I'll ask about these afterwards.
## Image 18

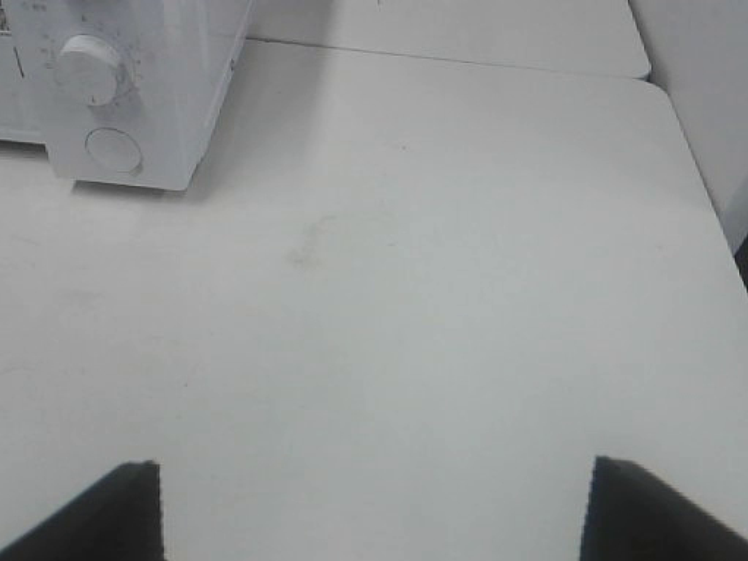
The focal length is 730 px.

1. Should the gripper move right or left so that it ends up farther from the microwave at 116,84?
Right.
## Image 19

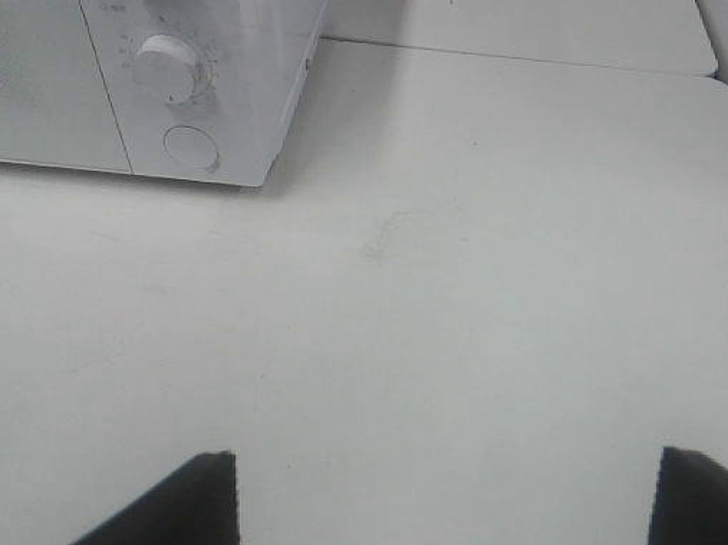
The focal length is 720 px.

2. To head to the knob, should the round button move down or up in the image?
Up.
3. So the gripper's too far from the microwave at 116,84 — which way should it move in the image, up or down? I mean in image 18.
Up.
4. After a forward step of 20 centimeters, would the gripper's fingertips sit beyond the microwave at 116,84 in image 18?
Nope.
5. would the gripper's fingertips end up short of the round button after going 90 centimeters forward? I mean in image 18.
Nope.
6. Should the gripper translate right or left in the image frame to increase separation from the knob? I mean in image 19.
Right.
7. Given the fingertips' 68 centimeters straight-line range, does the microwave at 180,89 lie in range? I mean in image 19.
Yep.
